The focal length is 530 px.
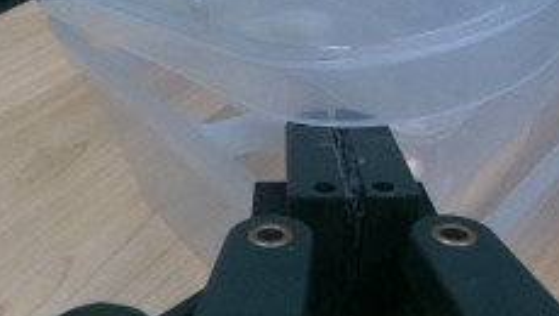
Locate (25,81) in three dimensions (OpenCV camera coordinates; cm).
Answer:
(-16.3, -4.9, 34.0)

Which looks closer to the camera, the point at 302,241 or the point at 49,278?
the point at 302,241

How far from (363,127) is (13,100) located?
0.28 meters

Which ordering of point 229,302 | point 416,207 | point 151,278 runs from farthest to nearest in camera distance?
1. point 151,278
2. point 416,207
3. point 229,302

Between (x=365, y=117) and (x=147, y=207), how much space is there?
0.16 meters

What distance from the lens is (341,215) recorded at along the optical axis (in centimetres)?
8.6

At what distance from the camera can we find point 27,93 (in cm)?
33.1

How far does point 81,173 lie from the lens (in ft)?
0.92

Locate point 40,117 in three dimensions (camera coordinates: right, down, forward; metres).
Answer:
(-0.141, -0.024, 0.313)

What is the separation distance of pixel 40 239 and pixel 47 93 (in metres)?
0.12

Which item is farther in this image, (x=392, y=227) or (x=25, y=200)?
(x=25, y=200)

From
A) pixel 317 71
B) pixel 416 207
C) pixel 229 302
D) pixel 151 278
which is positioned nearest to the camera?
pixel 229 302

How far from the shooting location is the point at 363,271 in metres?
0.09

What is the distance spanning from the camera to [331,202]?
8.5 cm

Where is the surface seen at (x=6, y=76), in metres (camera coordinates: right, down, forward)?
(-0.178, -0.053, 0.345)

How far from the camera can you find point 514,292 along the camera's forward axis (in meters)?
0.06

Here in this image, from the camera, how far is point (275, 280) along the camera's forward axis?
67 mm

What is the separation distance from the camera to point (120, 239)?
24.7cm

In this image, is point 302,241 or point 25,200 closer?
point 302,241

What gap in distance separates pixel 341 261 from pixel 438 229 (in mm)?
18

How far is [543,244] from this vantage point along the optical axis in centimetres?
22.7

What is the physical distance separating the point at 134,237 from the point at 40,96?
13.7cm
